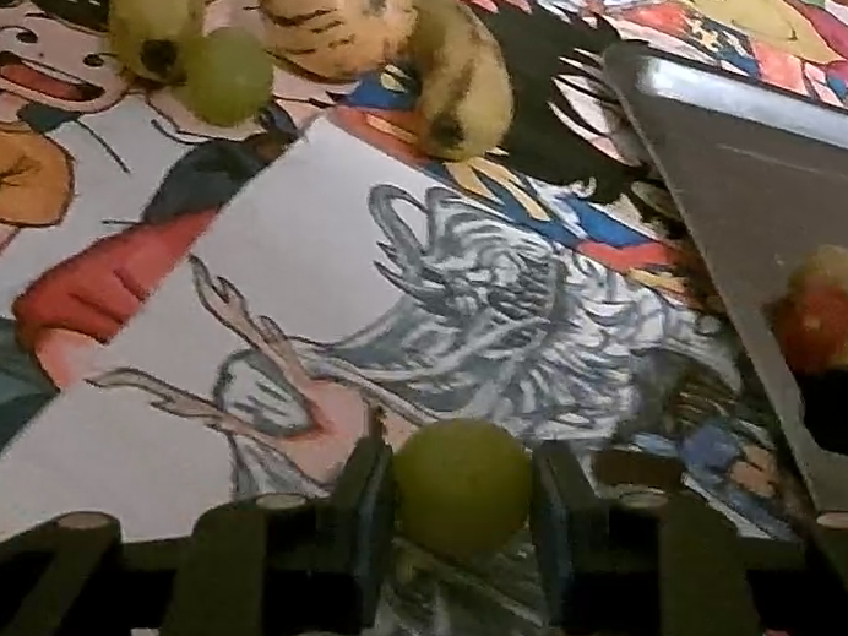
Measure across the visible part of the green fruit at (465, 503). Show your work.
Real size ~ 2.3 cm
Opposite edges: (457, 419), (471, 556)
Apparent size = sqrt((471 - 457)**2 + (556 - 419)**2) = 138 px
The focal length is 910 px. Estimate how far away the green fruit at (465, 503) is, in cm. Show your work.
Depth = focal length * real size / apparent size = 910 * 2.3 / 138 = 15.2 cm
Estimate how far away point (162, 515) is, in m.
0.15
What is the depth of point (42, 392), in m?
0.16
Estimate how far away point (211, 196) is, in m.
0.23
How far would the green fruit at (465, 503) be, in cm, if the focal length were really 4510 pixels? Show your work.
Depth = focal length * real size / apparent size = 4510 * 2.3 / 138 = 75.2 cm
